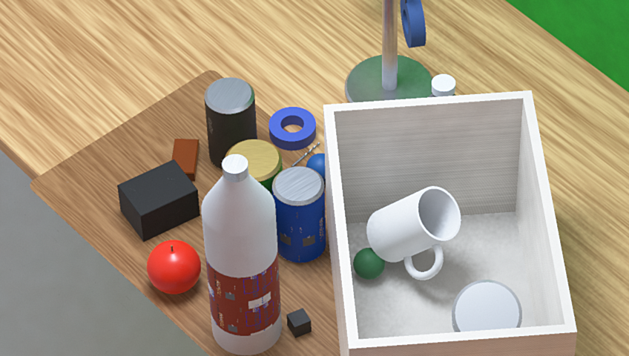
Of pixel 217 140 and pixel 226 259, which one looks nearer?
pixel 226 259

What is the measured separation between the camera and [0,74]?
125.52 inches

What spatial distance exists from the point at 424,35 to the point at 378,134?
0.456 ft

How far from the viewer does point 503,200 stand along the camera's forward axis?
9.768ft

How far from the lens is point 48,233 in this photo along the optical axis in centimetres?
414.8

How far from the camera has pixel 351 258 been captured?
2949mm

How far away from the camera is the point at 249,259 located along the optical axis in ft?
8.904

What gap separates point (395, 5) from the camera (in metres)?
3.014

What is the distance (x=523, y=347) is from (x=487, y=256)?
0.355 m

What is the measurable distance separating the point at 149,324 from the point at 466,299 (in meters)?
1.345

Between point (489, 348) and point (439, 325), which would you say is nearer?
point (489, 348)

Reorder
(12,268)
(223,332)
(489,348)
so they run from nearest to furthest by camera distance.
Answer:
(489,348), (223,332), (12,268)

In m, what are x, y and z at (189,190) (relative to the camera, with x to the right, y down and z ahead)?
(-0.163, 0.016, 2.966)

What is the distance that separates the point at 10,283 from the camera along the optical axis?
4.074 metres

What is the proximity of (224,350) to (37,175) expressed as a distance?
399mm

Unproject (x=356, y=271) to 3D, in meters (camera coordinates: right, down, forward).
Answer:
(0.053, 0.119, 2.909)

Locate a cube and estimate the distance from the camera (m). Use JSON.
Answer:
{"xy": [299, 322], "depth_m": 2.856}

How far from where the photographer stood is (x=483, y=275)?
2.926 m
